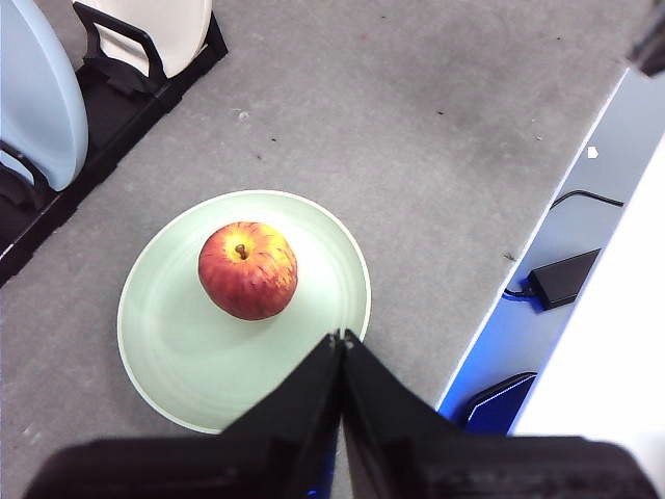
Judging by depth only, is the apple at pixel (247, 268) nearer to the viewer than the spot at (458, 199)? Yes
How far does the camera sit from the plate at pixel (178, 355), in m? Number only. 0.376
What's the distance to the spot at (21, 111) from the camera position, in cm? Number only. 42.6
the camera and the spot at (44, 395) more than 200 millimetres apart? Yes
